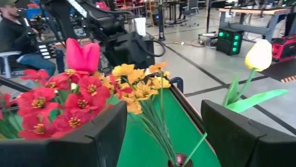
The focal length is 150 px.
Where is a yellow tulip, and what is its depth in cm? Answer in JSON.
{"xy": [259, 53], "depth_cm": 21.9}
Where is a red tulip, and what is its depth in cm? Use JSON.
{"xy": [83, 53], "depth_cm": 18.9}
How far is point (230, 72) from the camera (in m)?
2.631
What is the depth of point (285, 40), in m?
2.596
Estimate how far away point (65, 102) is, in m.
0.141
